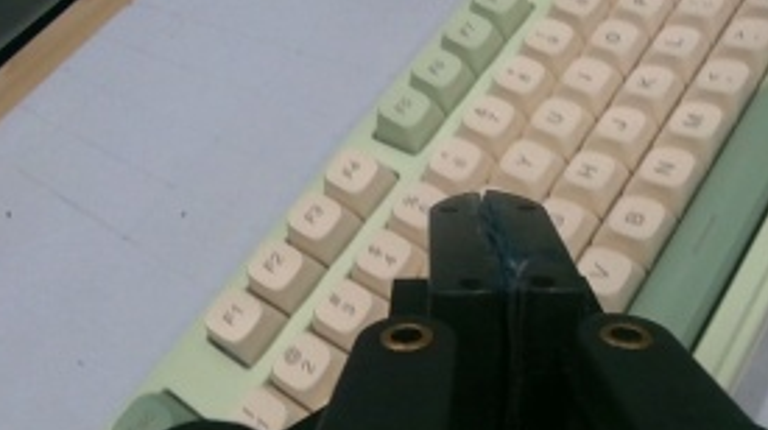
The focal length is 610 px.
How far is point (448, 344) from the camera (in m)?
0.078
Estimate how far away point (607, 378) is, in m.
0.071
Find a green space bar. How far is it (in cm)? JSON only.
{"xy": [693, 269], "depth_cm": 15.5}
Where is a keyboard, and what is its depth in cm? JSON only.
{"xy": [640, 87], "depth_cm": 18.6}
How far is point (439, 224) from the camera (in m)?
0.107
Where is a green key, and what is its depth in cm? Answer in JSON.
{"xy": [154, 411], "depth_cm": 16.4}
